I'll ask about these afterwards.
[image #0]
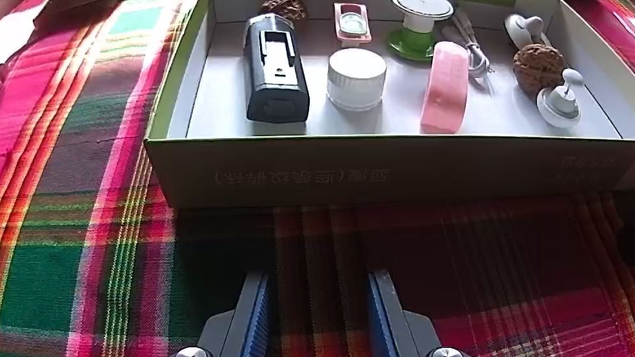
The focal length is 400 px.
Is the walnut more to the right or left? right
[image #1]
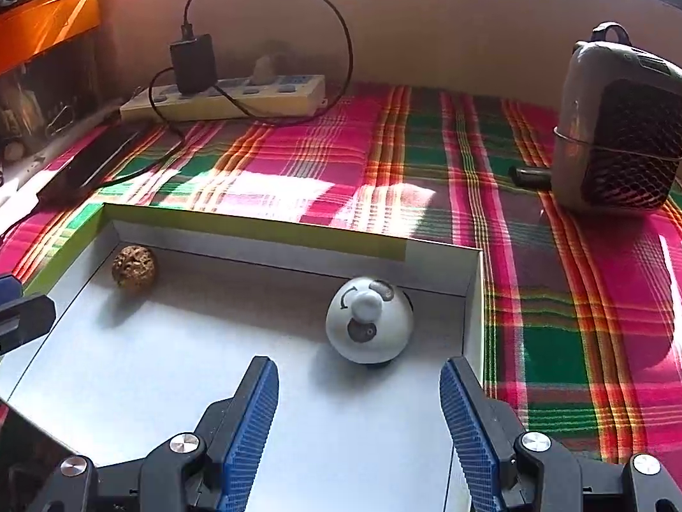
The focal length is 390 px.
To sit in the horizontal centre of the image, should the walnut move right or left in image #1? right
